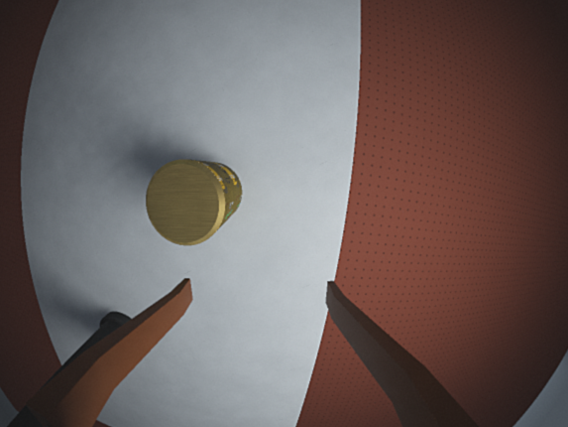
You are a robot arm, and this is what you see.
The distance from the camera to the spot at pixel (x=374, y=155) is 91.1 centimetres.
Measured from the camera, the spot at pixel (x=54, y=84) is 25.5 centimetres away.
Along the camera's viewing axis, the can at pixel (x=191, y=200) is 19.1 centimetres out.
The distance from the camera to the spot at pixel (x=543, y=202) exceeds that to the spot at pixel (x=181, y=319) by 64.9 centimetres.
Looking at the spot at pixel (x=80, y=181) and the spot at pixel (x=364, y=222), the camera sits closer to the spot at pixel (x=80, y=181).
